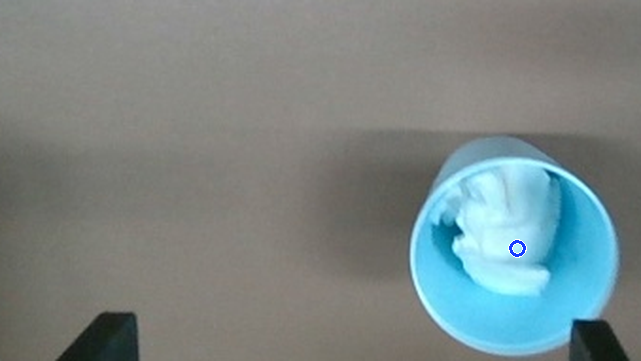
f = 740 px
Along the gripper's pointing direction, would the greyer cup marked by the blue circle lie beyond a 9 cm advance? yes
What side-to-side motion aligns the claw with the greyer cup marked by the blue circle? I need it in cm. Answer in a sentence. The left-right offset of the greyer cup marked by the blue circle with respect to the end effector is 6.0 cm to the right.
